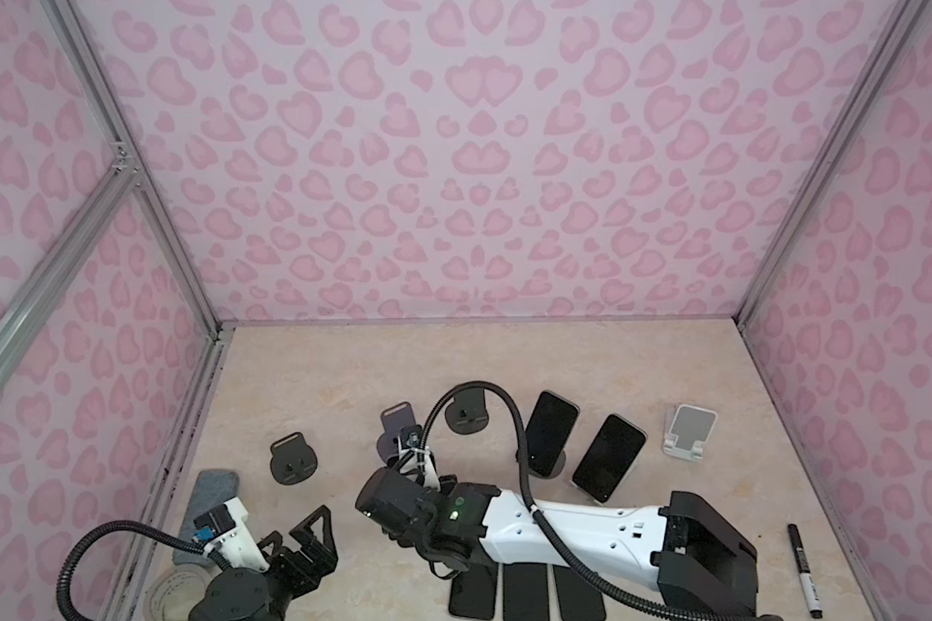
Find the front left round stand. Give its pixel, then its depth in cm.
(292, 462), 96.1 cm
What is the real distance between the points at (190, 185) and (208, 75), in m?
0.21
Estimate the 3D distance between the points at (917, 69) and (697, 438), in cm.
63.4
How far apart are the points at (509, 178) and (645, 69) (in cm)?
27.2
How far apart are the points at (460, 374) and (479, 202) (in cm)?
34.2
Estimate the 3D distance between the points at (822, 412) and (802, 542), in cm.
26.8
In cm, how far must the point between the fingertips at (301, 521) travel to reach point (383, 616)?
22.5
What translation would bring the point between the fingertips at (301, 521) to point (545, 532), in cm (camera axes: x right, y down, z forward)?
28.6, -4.4, -19.6
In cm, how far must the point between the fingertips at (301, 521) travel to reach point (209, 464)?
36.8
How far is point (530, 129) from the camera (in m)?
0.95
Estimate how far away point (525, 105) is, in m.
0.92
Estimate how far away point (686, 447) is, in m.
1.00
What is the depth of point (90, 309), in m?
0.87
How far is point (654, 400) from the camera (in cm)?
109.8
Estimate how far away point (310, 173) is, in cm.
99.5
